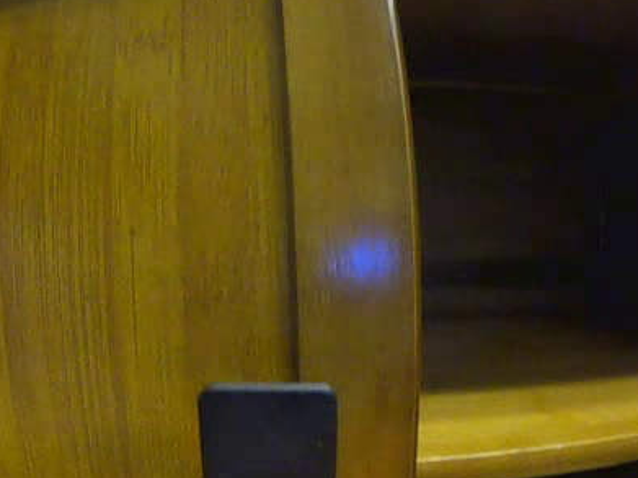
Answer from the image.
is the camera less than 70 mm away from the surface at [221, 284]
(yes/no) No
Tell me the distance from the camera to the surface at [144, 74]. 151 mm
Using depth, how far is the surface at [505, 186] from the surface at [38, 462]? 503 mm
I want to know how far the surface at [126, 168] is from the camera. 150 mm
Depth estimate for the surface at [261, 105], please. 153 mm
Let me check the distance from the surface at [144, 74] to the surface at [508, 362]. 245 mm
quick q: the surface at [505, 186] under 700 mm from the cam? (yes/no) Yes
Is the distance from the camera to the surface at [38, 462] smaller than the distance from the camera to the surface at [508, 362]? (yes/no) Yes
